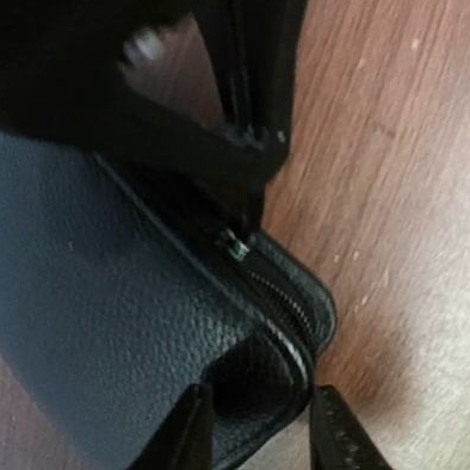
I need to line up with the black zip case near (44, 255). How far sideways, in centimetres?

Left 7.1 centimetres.

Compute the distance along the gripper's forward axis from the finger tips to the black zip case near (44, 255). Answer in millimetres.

36 millimetres.

